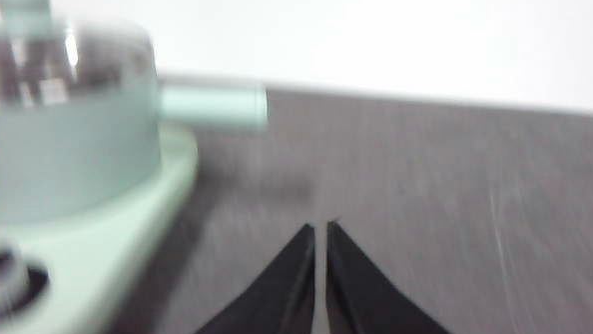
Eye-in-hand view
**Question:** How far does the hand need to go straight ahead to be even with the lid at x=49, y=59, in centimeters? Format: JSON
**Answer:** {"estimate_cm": 20.8}

